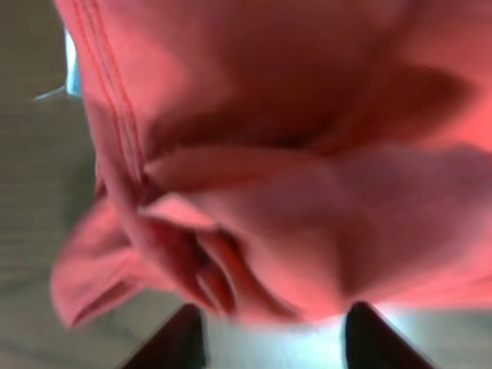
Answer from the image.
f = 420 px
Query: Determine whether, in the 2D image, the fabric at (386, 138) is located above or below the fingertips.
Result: The fabric at (386, 138) appears above the fingertips in the 2D image.
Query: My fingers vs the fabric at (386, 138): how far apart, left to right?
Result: Something like 5 centimetres right.
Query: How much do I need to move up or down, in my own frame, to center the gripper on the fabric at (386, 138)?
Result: You need 1 centimetre up.
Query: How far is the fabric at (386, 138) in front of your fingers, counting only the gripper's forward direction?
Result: It's 10 centimetres.
